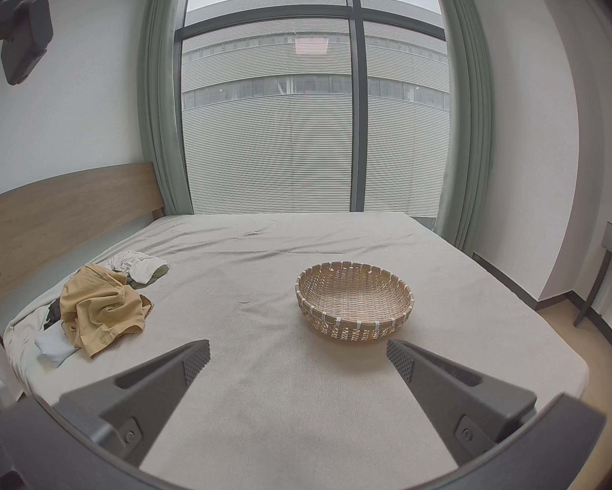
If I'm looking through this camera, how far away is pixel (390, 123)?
about 1.159 meters

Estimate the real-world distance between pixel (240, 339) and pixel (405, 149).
about 1.497 meters

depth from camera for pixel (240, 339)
about 0.391 meters

